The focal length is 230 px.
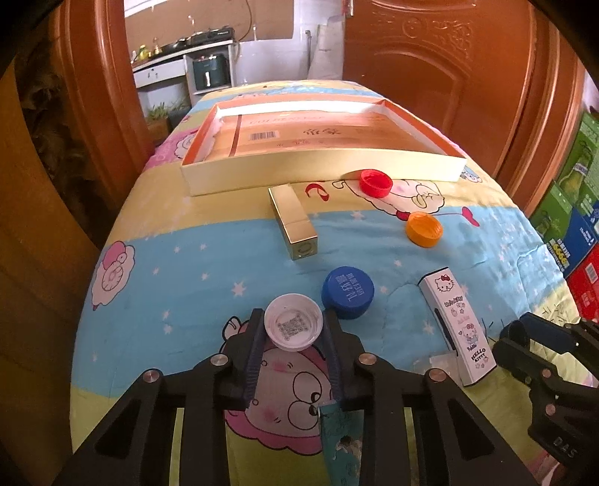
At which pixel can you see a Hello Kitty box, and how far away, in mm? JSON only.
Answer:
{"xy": [456, 325], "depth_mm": 109}

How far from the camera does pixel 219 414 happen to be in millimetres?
52

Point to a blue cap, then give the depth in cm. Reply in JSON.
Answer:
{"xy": [347, 286], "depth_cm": 12.4}

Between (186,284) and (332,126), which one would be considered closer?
(186,284)

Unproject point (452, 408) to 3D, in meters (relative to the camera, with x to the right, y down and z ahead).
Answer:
(0.048, 0.047, 0.047)

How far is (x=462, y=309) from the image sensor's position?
114 millimetres

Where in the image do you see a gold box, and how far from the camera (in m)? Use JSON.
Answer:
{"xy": [294, 228], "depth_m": 0.147}

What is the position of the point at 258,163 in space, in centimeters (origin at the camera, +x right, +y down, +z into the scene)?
(-3.2, -7.7, 18.0)

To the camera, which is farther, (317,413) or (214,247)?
(214,247)

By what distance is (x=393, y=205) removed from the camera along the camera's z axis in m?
0.185

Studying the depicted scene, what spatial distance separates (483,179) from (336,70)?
1.437 meters

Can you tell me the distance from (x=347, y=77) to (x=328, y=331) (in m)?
1.191

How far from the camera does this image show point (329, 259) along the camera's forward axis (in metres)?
0.152

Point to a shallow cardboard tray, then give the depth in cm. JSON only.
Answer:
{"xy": [321, 170], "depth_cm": 19.6}

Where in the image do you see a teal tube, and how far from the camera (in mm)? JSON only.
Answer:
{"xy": [338, 440], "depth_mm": 78}

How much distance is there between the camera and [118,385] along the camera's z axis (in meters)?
0.092

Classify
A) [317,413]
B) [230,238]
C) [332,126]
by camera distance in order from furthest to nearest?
[332,126] > [230,238] > [317,413]

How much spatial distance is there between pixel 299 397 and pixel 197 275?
0.099 m

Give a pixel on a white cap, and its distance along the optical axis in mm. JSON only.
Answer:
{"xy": [293, 326], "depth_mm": 115}

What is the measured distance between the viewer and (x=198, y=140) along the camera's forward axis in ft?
0.709

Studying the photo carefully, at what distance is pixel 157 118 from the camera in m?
1.344

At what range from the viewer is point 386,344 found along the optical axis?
11.6 cm

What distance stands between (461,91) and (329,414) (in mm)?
803
